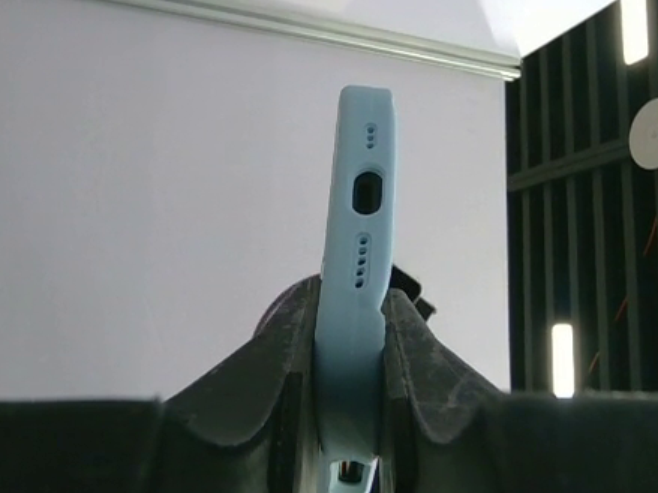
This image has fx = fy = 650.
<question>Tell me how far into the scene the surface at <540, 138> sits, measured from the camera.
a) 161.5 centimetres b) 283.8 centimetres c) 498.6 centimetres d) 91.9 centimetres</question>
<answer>b) 283.8 centimetres</answer>
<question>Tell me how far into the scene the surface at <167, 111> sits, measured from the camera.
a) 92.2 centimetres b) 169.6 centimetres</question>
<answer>a) 92.2 centimetres</answer>
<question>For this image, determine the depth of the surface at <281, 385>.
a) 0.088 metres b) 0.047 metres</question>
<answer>a) 0.088 metres</answer>
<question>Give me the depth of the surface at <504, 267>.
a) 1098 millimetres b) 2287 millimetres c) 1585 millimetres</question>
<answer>a) 1098 millimetres</answer>
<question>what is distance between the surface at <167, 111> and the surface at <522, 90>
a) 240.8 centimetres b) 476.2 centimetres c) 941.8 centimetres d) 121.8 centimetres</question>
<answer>a) 240.8 centimetres</answer>
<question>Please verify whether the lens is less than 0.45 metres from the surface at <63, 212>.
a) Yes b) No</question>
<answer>b) No</answer>
